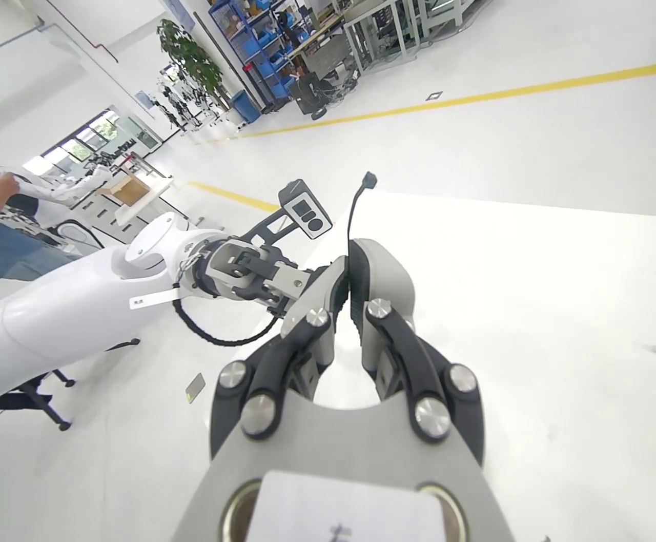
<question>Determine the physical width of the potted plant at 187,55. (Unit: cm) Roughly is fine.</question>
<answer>54 centimeters</answer>
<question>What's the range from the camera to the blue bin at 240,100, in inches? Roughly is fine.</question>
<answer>181 inches</answer>
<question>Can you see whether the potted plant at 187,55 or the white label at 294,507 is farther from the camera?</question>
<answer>the potted plant</answer>
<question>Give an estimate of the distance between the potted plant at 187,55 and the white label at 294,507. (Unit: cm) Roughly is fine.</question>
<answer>616 centimeters</answer>
